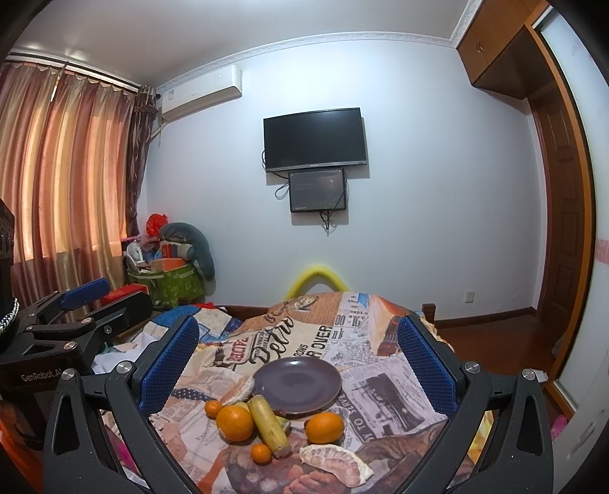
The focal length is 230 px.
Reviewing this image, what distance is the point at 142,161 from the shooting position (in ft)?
5.990

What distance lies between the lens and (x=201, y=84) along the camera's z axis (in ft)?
5.146

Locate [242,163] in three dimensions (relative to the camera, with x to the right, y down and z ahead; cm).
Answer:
(-43.3, -70.8, 174.3)

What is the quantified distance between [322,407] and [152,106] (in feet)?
9.060

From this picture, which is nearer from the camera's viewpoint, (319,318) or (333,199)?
(319,318)

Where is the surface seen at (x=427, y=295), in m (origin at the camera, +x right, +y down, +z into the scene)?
(1.002, 0.334, 1.594)

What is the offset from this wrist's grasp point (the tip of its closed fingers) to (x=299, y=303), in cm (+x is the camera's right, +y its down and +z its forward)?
(0.9, 16.1, 77.8)

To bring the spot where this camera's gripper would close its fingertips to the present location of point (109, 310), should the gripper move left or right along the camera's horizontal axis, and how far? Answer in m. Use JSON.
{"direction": "left", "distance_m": 0.105}

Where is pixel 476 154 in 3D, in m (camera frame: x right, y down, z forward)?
(1.391, -0.759, 1.318)

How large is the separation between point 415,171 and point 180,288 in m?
1.947

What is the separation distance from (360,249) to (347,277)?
0.748ft

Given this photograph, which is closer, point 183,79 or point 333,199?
point 333,199

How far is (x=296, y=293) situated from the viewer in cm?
177.2

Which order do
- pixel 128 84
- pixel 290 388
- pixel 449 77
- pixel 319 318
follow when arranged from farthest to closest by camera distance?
pixel 128 84
pixel 449 77
pixel 319 318
pixel 290 388

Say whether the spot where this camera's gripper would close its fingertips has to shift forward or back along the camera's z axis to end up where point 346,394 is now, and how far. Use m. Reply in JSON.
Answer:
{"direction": "forward", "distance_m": 0.283}

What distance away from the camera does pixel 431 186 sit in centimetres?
145.8

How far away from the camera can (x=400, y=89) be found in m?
1.373

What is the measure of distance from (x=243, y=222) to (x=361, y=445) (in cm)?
171.7

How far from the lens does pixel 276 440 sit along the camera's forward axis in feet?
0.868

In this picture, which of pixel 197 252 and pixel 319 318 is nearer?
pixel 319 318

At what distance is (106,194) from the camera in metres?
1.449

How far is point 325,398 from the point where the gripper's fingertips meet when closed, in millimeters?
366

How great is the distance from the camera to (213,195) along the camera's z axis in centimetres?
183.5

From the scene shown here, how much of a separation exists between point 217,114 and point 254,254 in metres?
1.279

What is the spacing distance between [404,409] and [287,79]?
2.114 m

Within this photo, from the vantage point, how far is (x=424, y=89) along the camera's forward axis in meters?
1.322

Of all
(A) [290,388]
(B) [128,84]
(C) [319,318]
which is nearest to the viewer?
(A) [290,388]
